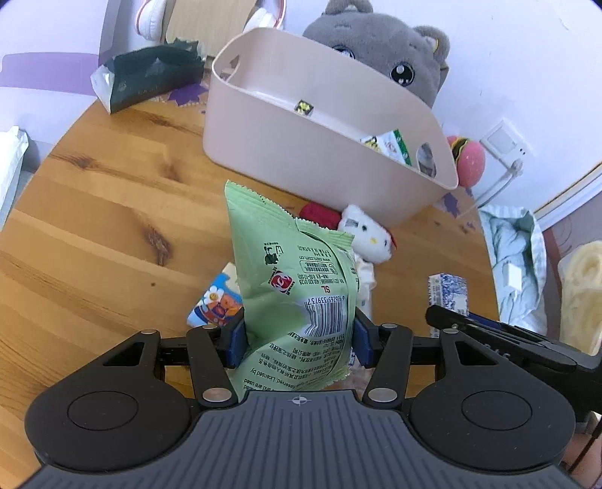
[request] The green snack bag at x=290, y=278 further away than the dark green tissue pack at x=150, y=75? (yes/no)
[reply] No.
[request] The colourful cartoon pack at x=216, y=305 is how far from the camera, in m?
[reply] About 0.219 m.
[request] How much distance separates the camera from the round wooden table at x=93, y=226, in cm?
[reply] About 22.0 cm.
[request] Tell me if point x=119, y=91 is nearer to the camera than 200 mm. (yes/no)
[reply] No.
